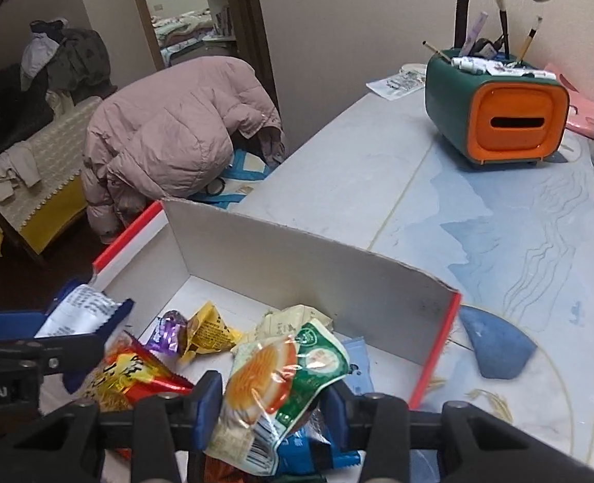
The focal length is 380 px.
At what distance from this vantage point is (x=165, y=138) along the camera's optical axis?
87.6cm

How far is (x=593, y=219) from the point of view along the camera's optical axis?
42.3 cm

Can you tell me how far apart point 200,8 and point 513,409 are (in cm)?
436.8

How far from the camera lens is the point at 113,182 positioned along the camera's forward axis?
934mm

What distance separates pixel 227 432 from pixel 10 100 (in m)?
2.196

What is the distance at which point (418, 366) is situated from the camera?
0.310m

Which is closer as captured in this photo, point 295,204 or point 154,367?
point 154,367

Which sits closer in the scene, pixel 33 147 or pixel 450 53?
pixel 450 53

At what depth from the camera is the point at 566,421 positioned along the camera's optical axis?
0.248m

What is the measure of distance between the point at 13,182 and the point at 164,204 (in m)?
1.392

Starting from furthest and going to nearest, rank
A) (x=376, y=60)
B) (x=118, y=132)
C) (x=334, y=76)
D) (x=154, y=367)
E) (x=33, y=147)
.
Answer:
1. (x=33, y=147)
2. (x=334, y=76)
3. (x=376, y=60)
4. (x=118, y=132)
5. (x=154, y=367)

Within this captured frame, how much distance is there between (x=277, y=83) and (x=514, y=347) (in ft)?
3.769

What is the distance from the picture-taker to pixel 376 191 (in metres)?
0.496

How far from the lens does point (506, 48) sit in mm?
464

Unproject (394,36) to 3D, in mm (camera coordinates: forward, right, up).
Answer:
(910, 267, 558)

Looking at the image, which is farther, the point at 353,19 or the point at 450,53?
the point at 353,19

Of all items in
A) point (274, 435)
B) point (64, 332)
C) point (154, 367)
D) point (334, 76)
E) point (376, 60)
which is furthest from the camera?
point (334, 76)

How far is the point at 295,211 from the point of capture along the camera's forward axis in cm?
48.1

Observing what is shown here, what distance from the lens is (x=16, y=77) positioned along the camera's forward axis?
6.122ft

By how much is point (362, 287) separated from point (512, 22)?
0.863 metres

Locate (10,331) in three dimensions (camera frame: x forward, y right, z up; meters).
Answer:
(0.185, -0.177, -0.051)

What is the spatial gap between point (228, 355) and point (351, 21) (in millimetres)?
970

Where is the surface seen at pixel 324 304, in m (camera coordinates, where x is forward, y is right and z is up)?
(0.328, 0.024, -0.054)
